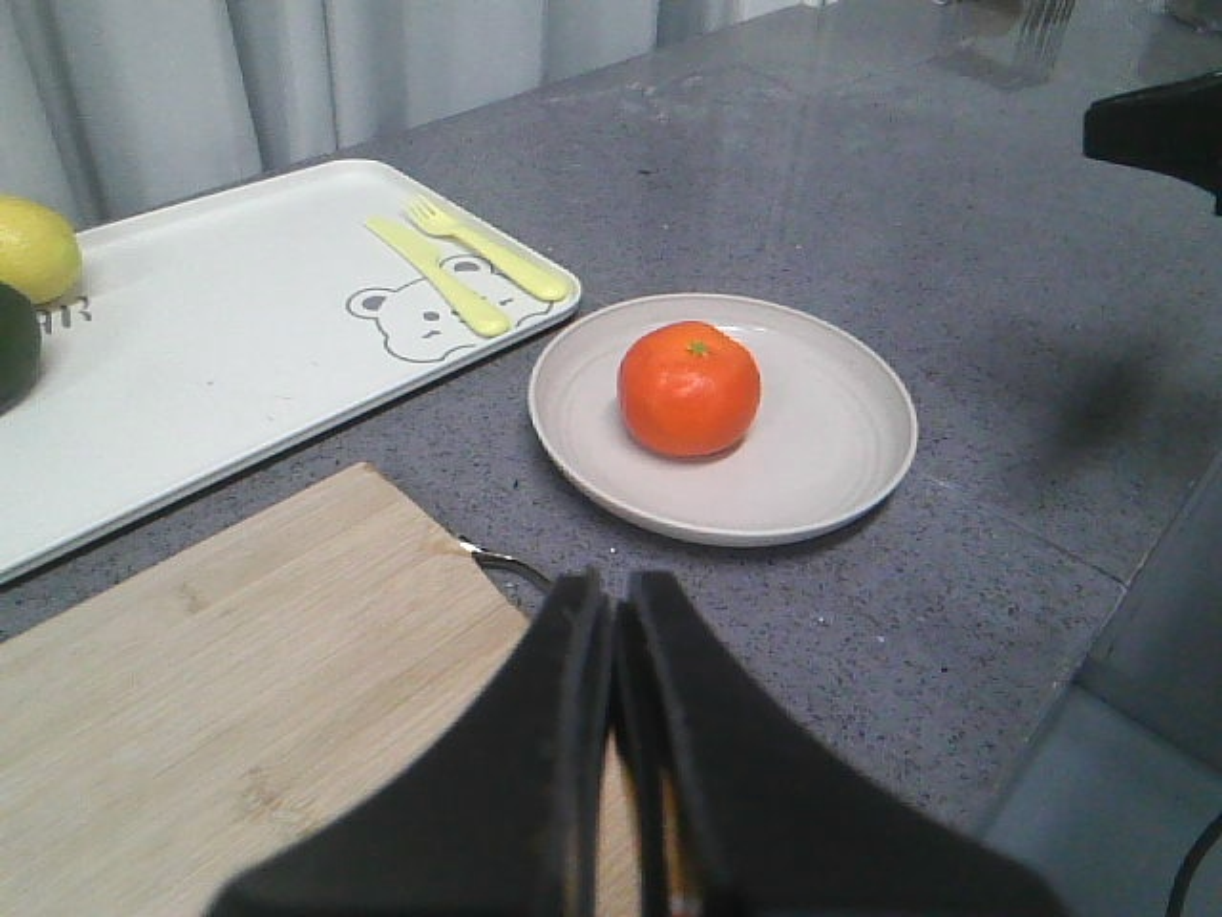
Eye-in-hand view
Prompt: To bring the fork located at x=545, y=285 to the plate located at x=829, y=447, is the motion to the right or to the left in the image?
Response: Right.

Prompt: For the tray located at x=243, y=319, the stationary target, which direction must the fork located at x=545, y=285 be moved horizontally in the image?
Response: Left.

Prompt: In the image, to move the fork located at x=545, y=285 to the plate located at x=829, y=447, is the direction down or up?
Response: Down.

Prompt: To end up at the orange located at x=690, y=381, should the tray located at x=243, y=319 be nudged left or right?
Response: Right.

